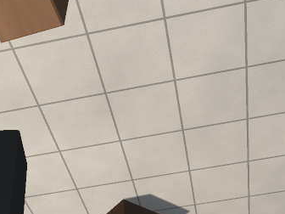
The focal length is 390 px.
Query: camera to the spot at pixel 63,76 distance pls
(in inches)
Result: 7.6 in
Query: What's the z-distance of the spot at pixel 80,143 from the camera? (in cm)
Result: 22.5 cm
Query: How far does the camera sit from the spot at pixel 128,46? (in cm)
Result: 18.3 cm
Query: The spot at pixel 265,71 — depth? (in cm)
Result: 19.9 cm
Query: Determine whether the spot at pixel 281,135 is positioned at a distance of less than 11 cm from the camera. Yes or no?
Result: no
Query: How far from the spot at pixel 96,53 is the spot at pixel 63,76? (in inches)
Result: 0.9 in
